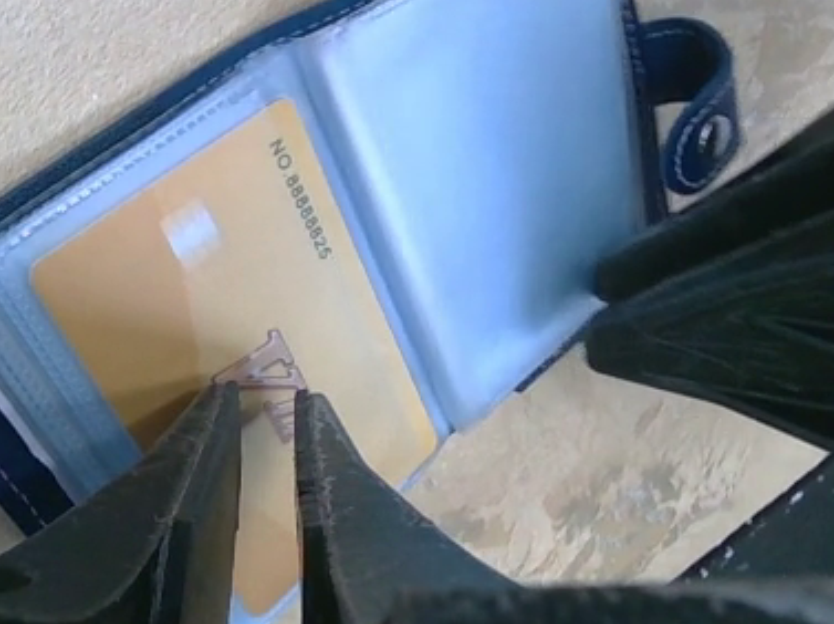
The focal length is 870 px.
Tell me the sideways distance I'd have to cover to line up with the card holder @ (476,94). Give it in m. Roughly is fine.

0.04 meters right

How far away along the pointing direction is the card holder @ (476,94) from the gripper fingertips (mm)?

about 60 millimeters

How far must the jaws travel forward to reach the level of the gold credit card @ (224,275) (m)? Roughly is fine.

about 0.02 meters

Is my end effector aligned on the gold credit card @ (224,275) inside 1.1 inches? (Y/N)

Y

